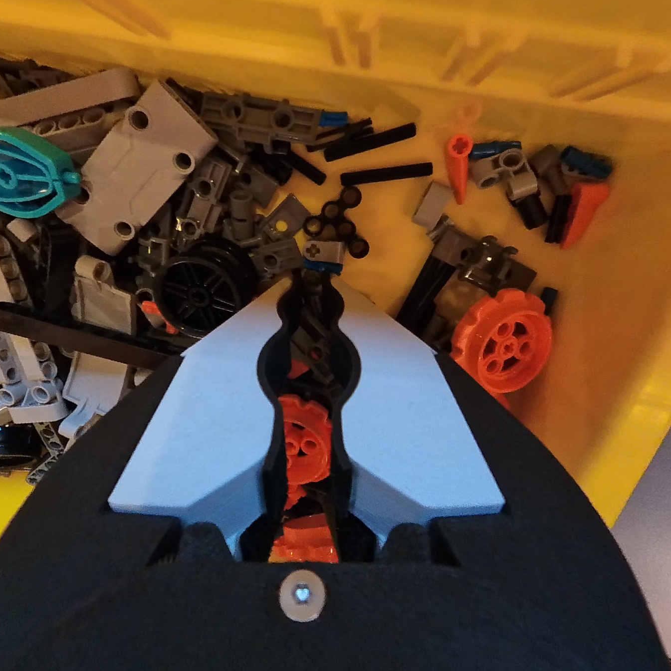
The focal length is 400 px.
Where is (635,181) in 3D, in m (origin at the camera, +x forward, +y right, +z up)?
(0.120, 0.087, 0.046)

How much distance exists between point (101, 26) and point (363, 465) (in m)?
0.110

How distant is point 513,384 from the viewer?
149 millimetres

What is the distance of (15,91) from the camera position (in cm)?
13.0

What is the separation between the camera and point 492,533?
0.064 meters

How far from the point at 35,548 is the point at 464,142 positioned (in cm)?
14.4

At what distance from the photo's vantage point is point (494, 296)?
14.3cm

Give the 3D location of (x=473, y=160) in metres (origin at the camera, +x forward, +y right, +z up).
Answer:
(0.134, 0.046, 0.059)

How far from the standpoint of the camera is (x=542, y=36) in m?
0.062

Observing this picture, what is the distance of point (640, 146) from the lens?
11.0 centimetres

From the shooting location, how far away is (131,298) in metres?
0.137

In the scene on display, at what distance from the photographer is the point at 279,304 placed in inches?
4.48

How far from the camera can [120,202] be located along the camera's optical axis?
0.410ft

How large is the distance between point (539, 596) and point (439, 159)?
12.4cm

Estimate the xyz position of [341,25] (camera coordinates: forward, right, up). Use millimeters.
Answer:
(67, 1, 54)
